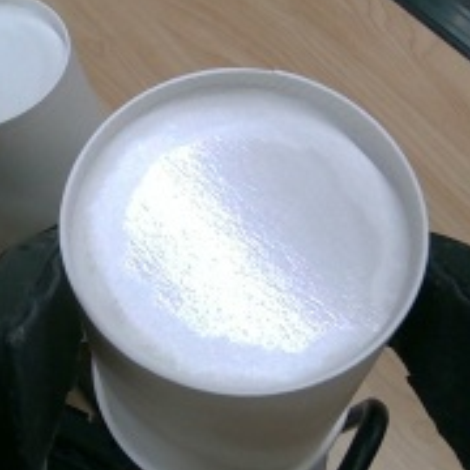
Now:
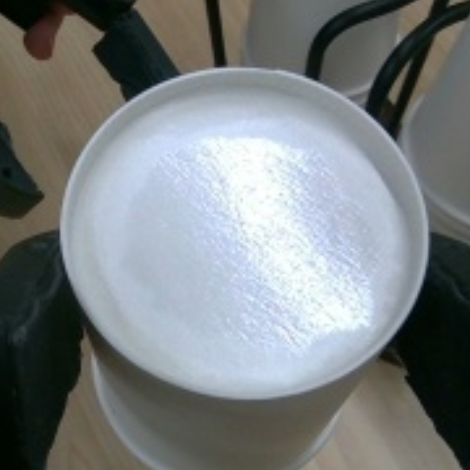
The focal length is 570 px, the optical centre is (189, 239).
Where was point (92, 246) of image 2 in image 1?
moved
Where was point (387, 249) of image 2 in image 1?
moved
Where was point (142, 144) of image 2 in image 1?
moved
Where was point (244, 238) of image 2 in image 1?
moved
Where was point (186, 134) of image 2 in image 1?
moved
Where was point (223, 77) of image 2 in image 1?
moved
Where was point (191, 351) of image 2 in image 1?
moved
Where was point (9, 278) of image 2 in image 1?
on the gripper
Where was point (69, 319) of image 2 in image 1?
on the gripper
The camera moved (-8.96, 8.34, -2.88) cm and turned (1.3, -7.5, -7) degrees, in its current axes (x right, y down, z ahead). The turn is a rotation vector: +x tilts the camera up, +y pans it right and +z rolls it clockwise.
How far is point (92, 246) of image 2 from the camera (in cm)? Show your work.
In image 1: it moved, so can't triangulate
Depth by eye: about 8.6 cm
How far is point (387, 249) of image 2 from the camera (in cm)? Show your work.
In image 1: it moved, so can't triangulate
Depth by eye: about 8.4 cm
